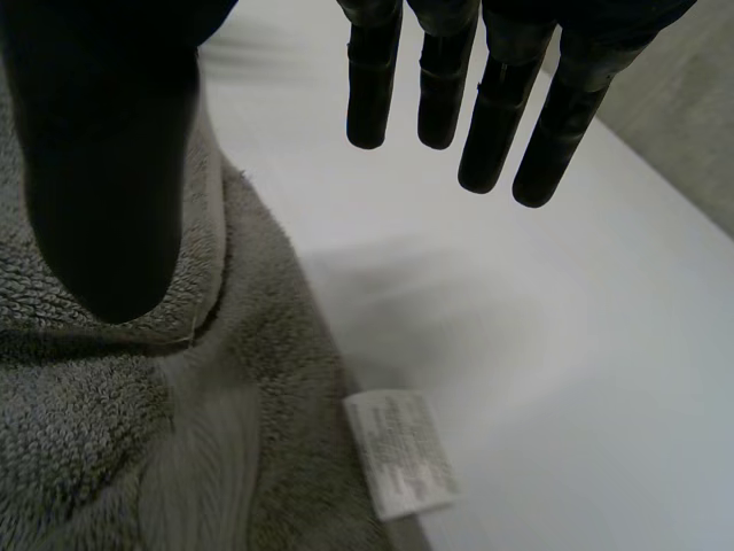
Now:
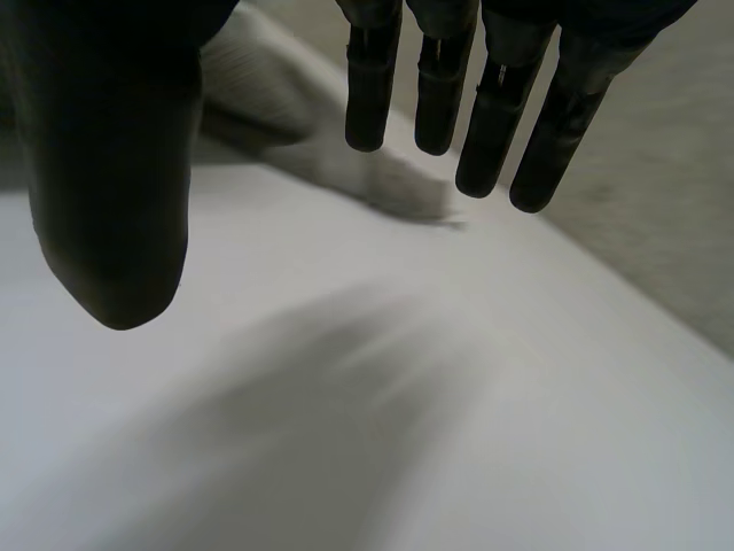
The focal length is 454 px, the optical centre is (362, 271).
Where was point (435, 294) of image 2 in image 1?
[575, 317]
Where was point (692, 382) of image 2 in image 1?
out of view
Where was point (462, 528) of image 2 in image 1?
out of view
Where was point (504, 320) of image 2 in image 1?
[648, 355]
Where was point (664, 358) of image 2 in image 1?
out of view
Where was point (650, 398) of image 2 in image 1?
out of view
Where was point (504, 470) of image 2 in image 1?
[629, 535]
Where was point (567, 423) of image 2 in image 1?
[709, 491]
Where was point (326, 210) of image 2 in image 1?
[469, 211]
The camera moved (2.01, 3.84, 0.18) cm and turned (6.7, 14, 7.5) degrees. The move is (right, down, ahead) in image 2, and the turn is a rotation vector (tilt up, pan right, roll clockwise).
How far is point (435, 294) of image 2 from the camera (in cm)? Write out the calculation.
Same point in image 1: (575, 317)
Lens distortion: small
Without the rotation = (575, 317) rotated by (-6.7, -14, -7.5) degrees = (461, 346)
Shift in y = 346 - 294 = 52 px
Pixels from centre = 346 - 271 = 75 px
Depth = (focal length * move down - pixels from centre * move ahead) / shift = (454 * 3.84 - 75 * 0.18) / 52 = (1743.36 - 13.5) / 52 = 1729.86 / 52 = 33.3 cm
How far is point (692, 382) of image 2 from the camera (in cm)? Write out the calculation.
Same point in image 1: out of view, so can't triangulate
Depth by eye ~ 41.8 cm
